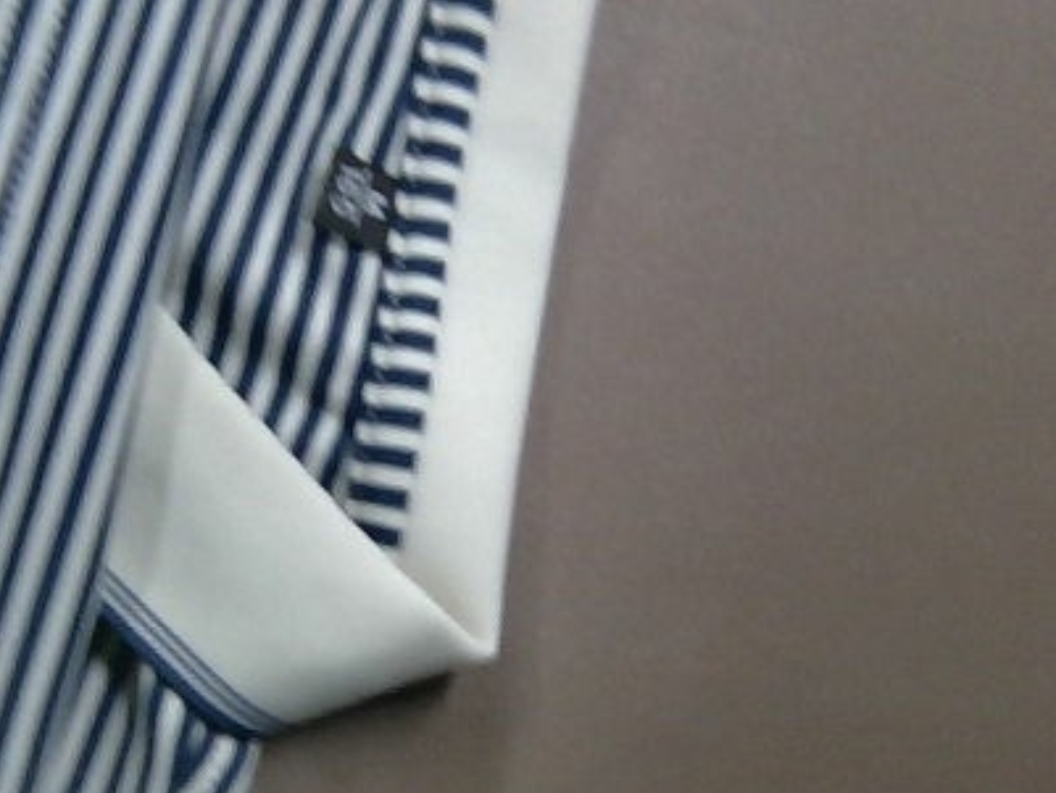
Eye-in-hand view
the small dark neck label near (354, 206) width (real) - 1.2 centimetres
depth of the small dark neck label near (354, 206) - 20.6 centimetres
